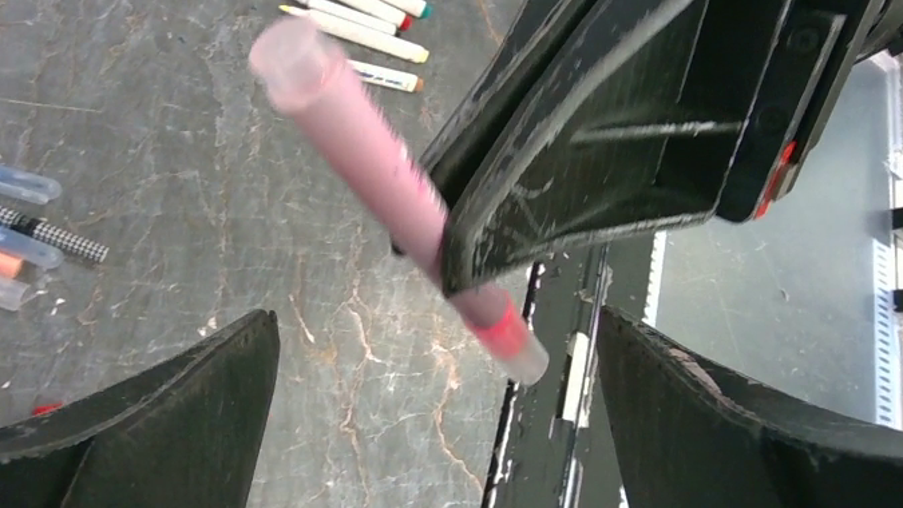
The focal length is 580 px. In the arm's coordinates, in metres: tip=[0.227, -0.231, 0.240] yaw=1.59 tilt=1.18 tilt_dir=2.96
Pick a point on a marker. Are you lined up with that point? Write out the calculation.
Marker: at (415, 52)
Spot straight below the gripper: (434, 319)
Error right in the image ≈ 0.087 m, after correcting for the viewing angle (in raw pixels, the point is left of the landing spot)
Error up in the image ≈ 0.235 m
Image right, in the arm's axes = (cos(yaw), sin(yaw)) = (cos(1.59), sin(1.59)) = (-0.019, 1.000)
Image up, in the arm's axes = (-sin(yaw), cos(yaw)) = (-1.000, -0.019)
Move = error right · image right + error up · image up = 0.087 · (-0.019, 1.000) + 0.235 · (-1.000, -0.019) = (-0.237, 0.083) m
Target = tip + move = (0.227, -0.231) + (-0.237, 0.083) = (-0.010, -0.148) m
Length of the move = √((-0.237)² + 0.083²) = 0.251 m
Lined up (within 0.02 m)? 0.251 ≥ 0.02, so no
